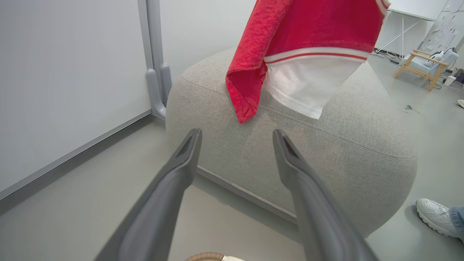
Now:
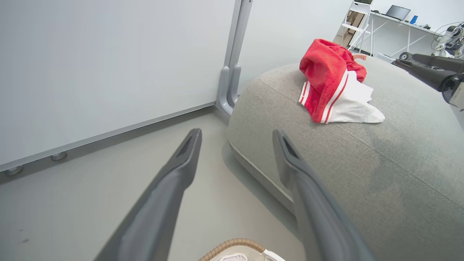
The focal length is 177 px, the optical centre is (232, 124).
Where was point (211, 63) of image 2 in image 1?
[131, 68]
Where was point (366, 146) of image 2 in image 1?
[295, 122]
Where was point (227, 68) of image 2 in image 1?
[152, 70]
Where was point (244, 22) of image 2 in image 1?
[156, 17]
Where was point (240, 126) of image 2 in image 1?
[176, 132]
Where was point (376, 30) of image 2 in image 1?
hidden
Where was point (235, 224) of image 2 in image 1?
[199, 234]
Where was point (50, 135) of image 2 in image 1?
out of view
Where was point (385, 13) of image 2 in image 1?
out of view
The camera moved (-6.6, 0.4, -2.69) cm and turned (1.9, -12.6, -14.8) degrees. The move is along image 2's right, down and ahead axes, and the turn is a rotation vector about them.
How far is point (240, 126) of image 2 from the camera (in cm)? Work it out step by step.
Match in image 1: (176, 132)
Lens distortion: small
Without the rotation = (176, 132) rotated by (-1.9, 12.6, 14.8) degrees = (215, 128)
Parallax in x = 215 - 240 = -25 px
Pixels from centre = 215 - 232 = -17 px
Depth = (focal length · move right - pixels from centre · move ahead) / parallax = (177 · (-6.6) - (-17) · (-2.69)) / (-25) = (-1168.2 - 45.73) / (-25) = -1213.93 / (-25) = 48.6 cm
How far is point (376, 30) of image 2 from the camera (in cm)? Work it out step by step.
Match in image 1: hidden, so can't triangulate
Depth ≈ 290.4 cm
